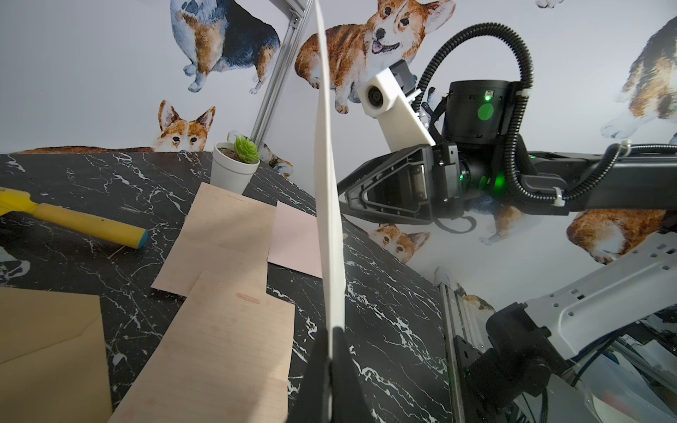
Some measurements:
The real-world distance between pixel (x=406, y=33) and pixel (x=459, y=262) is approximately 23 inches.
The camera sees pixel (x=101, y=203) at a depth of 13 inches.
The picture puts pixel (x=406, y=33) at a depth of 23 inches.
